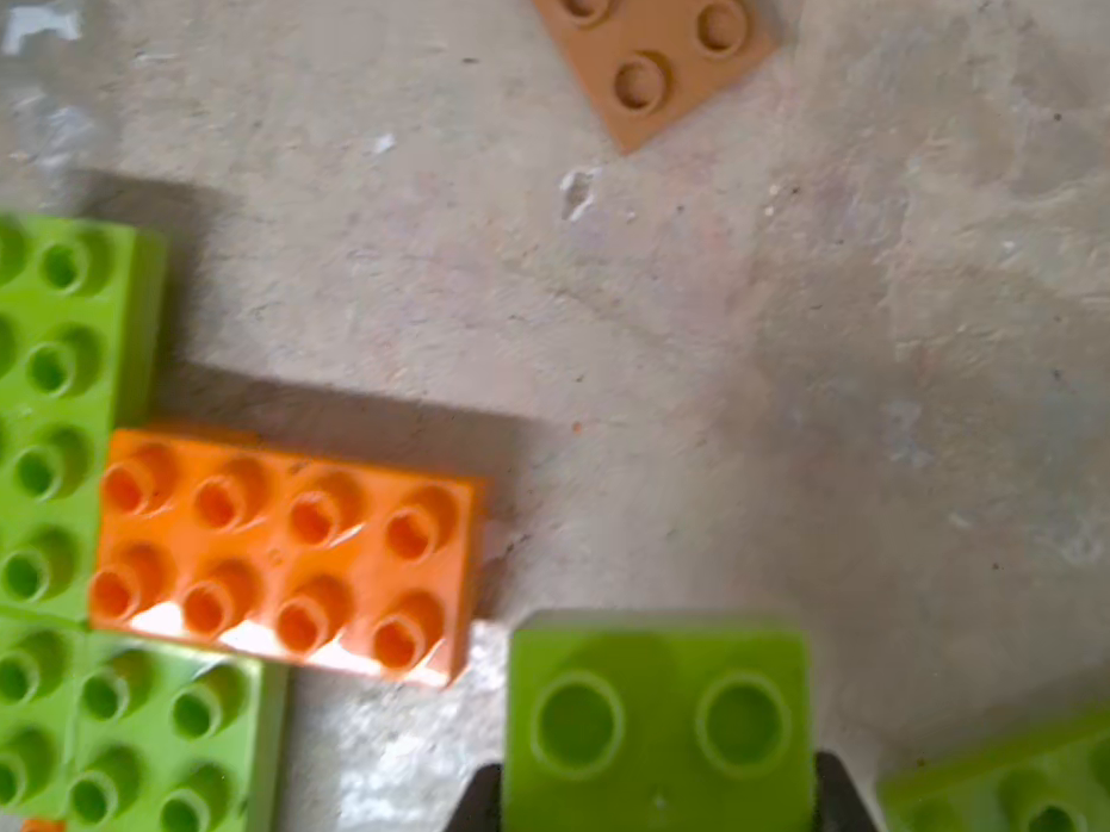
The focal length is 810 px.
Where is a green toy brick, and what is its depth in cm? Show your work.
Position in the image: (659, 732)
Edges: (503, 802), (813, 802)
Apparent size = 813 - 503 = 310 px
Actual size ~ 3.0 cm
Distance from the camera = focal length * actual size / apparent size = 810 * 3.0 / 310 = 7.8 cm
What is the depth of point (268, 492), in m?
0.134
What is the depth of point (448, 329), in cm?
15.1
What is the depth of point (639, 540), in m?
0.147
